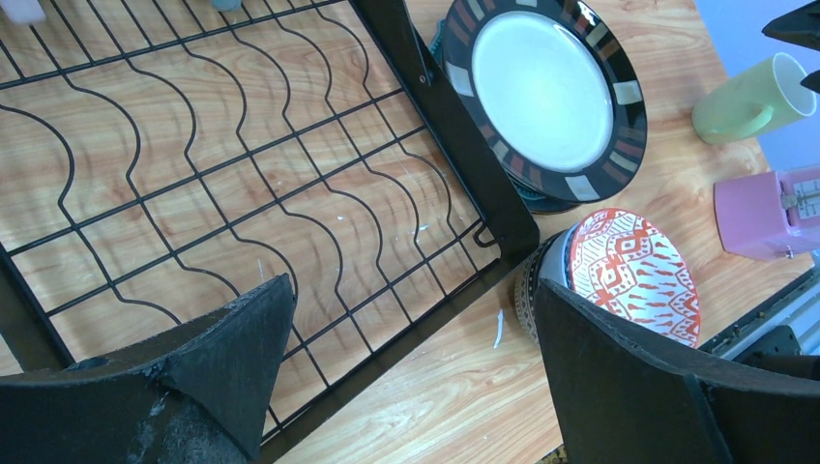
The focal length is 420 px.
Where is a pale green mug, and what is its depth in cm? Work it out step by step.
Position in the image: (761, 101)
Endpoints: (739, 74), (763, 133)
Apparent size = sqrt((763 - 739)^2 + (133 - 74)^2) = 64 px
Physical size: about 7.6 cm
Depth = focal length * physical size / apparent size = 420 * 7.6 / 64 = 49.9 cm
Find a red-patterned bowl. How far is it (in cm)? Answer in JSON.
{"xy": [630, 275], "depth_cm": 33.5}
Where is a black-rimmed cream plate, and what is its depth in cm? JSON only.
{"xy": [539, 72], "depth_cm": 38.6}
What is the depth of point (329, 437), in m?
0.279
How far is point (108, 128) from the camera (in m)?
0.270
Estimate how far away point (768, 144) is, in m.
0.654
